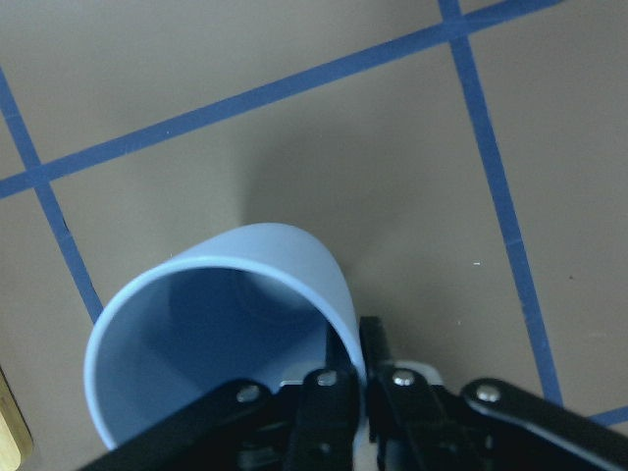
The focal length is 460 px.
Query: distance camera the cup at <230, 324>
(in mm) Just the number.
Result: 224
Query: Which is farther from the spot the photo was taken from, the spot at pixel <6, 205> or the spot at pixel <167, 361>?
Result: spot at pixel <6, 205>
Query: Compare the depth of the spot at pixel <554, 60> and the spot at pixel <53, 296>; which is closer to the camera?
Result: spot at pixel <554, 60>
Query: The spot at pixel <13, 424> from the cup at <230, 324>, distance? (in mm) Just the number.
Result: 169
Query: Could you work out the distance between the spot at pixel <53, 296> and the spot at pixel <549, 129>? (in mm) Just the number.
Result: 291
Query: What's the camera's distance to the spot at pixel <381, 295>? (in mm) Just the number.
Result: 259
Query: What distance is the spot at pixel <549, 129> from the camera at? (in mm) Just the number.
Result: 238
